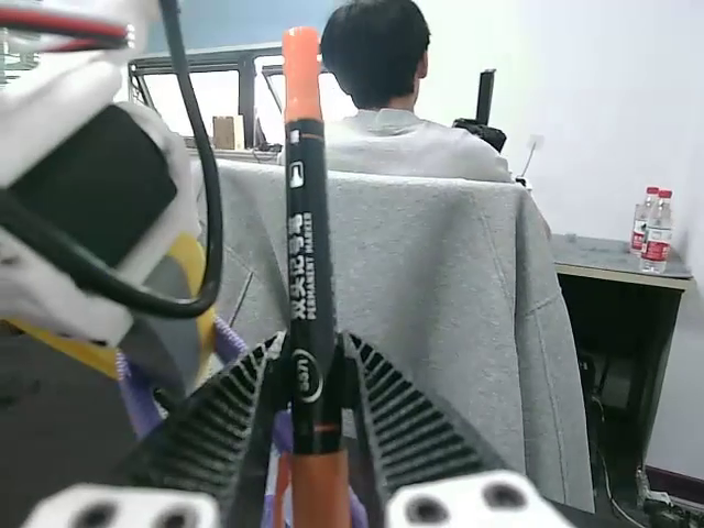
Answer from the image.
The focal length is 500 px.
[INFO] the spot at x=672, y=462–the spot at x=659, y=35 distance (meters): 1.31
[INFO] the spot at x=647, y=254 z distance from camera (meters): 1.48
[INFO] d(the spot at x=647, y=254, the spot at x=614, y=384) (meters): 0.45
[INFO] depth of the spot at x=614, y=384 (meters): 1.62
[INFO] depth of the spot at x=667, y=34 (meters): 1.54
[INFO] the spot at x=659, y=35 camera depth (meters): 1.55
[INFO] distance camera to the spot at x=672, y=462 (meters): 1.51
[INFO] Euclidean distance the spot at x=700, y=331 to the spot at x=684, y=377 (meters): 0.15
